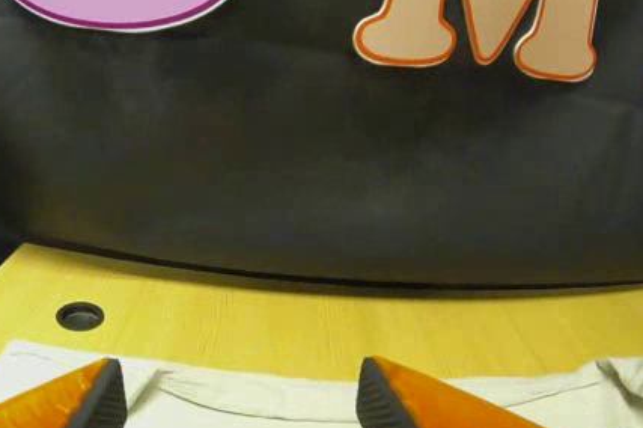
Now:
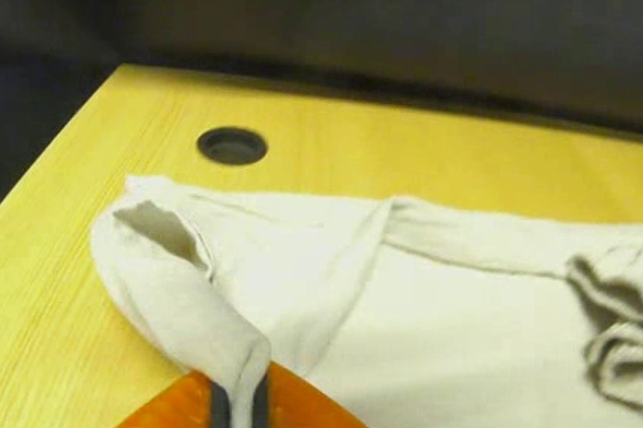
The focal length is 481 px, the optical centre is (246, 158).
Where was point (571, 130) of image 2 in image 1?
[380, 295]
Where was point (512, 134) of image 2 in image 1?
[311, 306]
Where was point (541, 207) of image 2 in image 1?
[301, 371]
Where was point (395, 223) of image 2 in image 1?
[165, 380]
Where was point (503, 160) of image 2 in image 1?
[287, 331]
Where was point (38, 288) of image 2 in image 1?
out of view
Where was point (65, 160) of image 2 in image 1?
out of view
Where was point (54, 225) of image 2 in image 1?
out of view
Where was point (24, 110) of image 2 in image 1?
out of view
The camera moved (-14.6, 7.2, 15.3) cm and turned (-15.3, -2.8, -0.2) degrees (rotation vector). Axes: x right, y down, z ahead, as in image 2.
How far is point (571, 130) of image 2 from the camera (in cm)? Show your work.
Match in image 1: (380, 295)
Lens distortion: too large to triangulate
Depth ≈ 41.5 cm
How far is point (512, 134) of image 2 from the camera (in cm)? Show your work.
Match in image 1: (311, 306)
Lens distortion: too large to triangulate
Depth ≈ 39.5 cm
